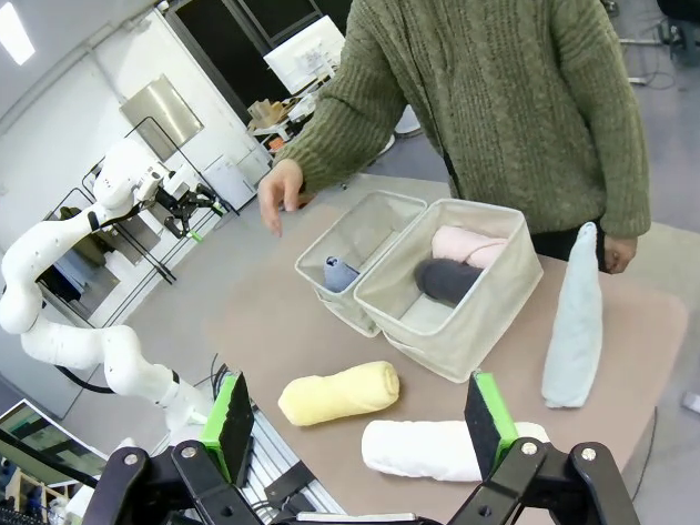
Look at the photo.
### how far between the surface at x=196, y=369 and the surface at x=513, y=67
Roughly 9.0 ft.

### Checking: how far is the surface at x=52, y=127 from my camera right now?
Its depth is about 10.5 ft.

### How long would a straight line from the surface at x=180, y=312 to the surface at x=633, y=178 be?
Looks like 11.7 ft.

### What's the distance to the surface at x=237, y=299 from the camera position?
Depth: 4.1 ft.

### For the surface at x=196, y=369 and the surface at x=633, y=178, which is farther from the camera?
The surface at x=196, y=369 is more distant.

